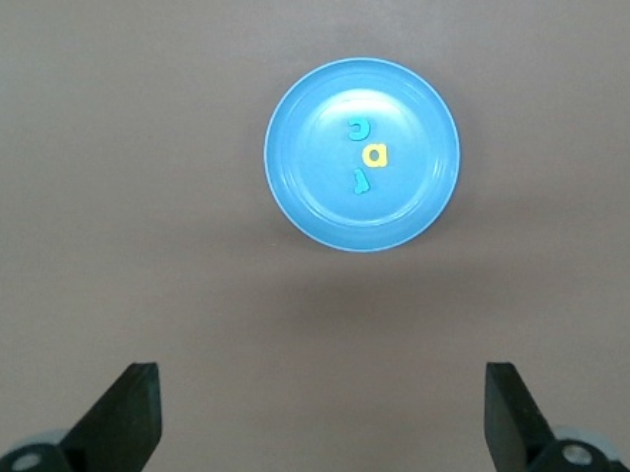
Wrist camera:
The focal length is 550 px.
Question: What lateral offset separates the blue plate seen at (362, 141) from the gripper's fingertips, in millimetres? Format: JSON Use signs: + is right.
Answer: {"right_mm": 13}

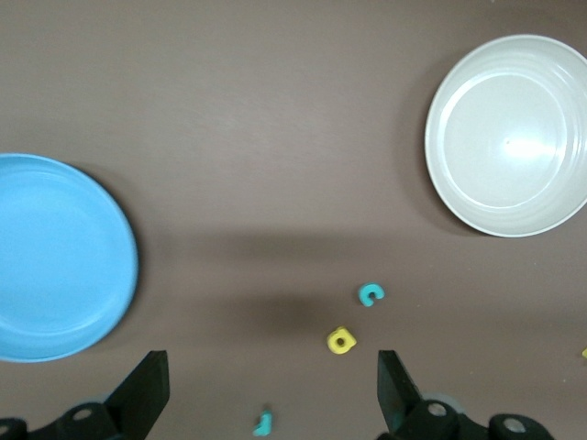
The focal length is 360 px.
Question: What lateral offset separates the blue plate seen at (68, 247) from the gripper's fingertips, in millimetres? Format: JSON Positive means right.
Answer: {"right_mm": -216}

